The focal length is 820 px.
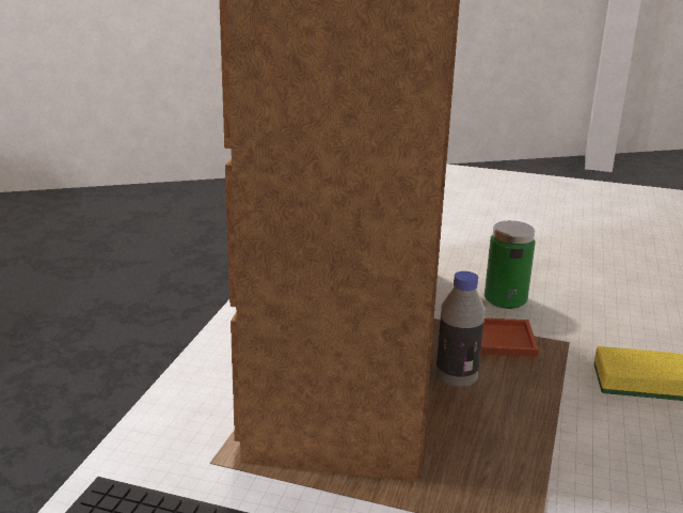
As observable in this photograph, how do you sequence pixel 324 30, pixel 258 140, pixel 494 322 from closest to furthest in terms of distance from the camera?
pixel 324 30 → pixel 258 140 → pixel 494 322

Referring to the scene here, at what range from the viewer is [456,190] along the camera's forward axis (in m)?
1.730

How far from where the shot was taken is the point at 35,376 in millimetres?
2326

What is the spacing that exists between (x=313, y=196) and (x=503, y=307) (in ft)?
1.875

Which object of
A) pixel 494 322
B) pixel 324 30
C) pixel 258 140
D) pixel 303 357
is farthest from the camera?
pixel 494 322

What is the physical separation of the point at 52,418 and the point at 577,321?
148.4 cm

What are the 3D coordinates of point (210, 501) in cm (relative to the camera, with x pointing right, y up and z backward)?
(-13.4, -25.1, -84.2)

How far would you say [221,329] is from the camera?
45.91 inches

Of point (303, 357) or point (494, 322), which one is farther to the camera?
point (494, 322)

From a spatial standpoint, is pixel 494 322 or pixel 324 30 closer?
pixel 324 30

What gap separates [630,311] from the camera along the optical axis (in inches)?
49.08

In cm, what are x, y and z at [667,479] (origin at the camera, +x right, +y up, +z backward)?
(35.7, -24.4, -88.8)

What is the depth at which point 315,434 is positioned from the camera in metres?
0.868

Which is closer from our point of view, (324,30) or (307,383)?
(324,30)

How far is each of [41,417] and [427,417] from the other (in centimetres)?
148.7

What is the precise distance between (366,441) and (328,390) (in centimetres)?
7.3

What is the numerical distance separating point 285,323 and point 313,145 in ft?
0.612

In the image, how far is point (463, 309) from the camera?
1.003 m

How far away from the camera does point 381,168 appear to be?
73.8cm

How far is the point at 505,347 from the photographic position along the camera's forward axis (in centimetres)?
111.4

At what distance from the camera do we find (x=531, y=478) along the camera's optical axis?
0.883 metres

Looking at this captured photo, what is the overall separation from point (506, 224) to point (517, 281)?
0.087 m

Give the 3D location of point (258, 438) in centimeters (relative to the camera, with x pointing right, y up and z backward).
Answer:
(-8.9, -19.5, -88.0)
